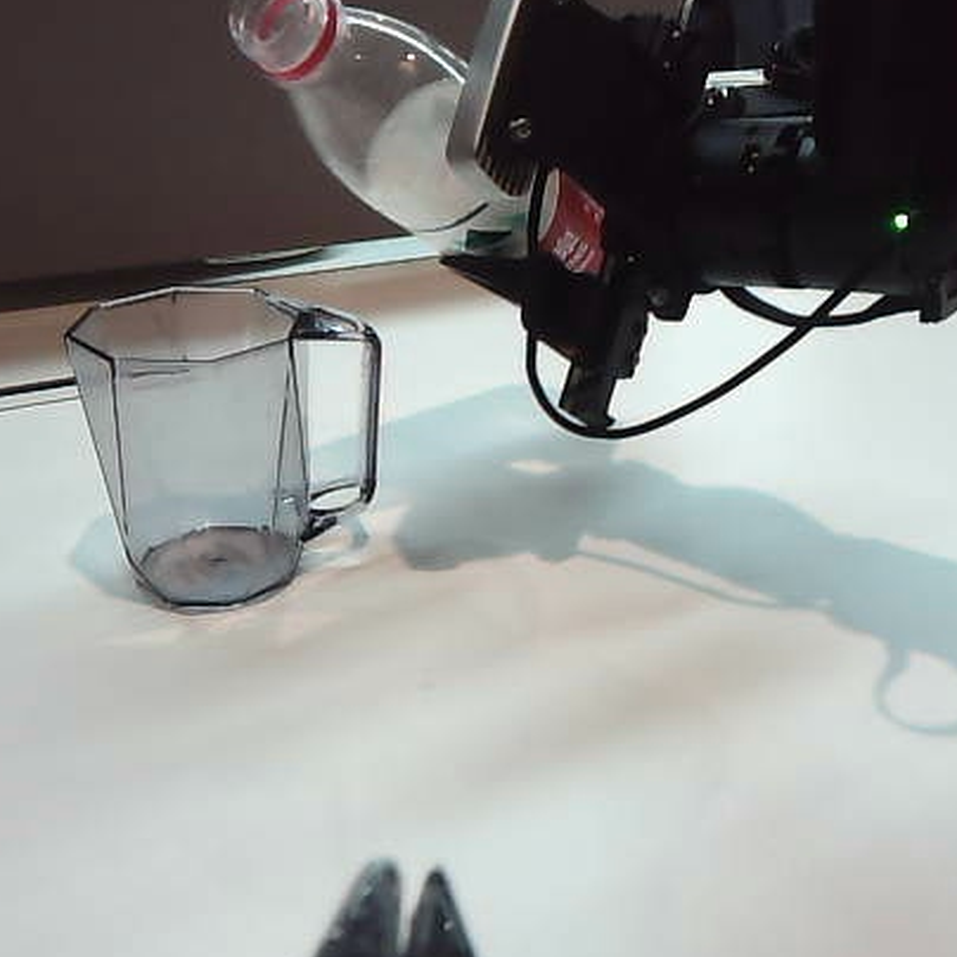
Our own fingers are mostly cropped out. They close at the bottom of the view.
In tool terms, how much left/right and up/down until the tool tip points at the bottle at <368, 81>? I'd say 43 millimeters left and 20 millimeters up.
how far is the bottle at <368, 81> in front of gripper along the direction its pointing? 322 millimeters.
